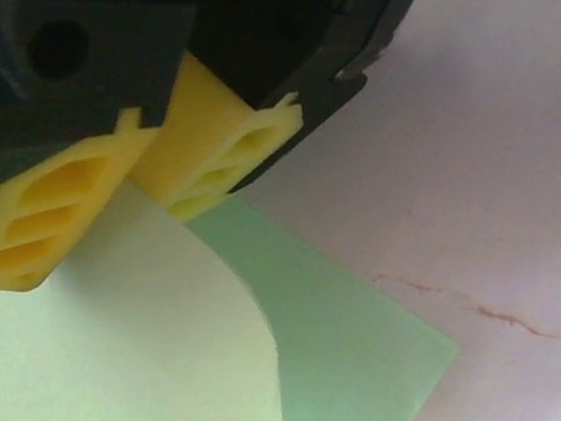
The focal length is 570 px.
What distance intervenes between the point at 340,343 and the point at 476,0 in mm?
90

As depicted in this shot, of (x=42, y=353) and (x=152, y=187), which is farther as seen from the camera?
(x=42, y=353)

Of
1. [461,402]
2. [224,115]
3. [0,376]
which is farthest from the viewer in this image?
[0,376]

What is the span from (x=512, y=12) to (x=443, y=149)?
0.037 metres

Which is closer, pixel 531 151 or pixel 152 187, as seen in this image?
pixel 152 187

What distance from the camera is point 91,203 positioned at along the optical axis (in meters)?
0.084

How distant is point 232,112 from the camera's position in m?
0.095

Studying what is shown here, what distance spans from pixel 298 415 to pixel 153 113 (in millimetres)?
87

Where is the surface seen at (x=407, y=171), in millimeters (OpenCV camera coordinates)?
(30, -9, 138)

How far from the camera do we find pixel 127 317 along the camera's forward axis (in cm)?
13.6

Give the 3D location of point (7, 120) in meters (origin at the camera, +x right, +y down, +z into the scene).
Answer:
(-0.027, -0.009, 0.057)

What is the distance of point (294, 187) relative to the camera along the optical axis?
0.143 metres

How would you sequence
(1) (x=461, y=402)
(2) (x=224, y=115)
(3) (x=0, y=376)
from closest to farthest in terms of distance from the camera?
(2) (x=224, y=115) → (1) (x=461, y=402) → (3) (x=0, y=376)

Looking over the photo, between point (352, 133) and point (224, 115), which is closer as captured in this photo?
point (224, 115)

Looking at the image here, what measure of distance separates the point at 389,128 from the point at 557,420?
76 mm

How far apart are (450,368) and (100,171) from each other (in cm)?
8.9

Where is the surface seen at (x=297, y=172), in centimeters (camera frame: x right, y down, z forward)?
(0.4, -0.9, 14.4)

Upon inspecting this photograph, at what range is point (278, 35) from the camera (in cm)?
8.9

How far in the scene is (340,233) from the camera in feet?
0.453

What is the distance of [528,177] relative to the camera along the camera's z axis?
0.431 ft

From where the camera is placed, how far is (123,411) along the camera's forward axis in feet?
0.446

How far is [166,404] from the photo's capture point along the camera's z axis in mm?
134

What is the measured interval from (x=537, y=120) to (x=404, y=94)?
0.031 meters
